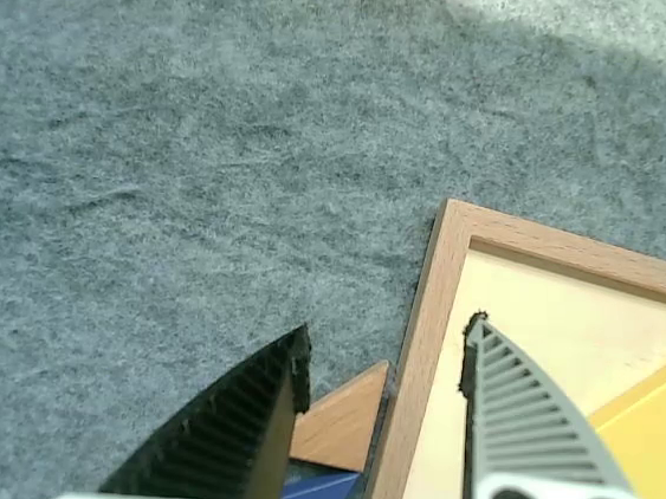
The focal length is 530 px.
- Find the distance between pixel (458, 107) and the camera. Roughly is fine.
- Pixel (458, 107) has a depth from the camera of 18 cm.
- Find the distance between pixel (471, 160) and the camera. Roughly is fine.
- Pixel (471, 160) has a depth from the camera of 18 cm.
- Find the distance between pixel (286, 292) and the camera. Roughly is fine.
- Pixel (286, 292) has a depth from the camera of 17 cm.
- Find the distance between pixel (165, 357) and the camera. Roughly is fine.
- Pixel (165, 357) has a depth from the camera of 17 cm.
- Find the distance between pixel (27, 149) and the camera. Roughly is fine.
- Pixel (27, 149) has a depth from the camera of 16 cm.
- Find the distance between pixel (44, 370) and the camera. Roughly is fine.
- Pixel (44, 370) has a depth from the camera of 16 cm.
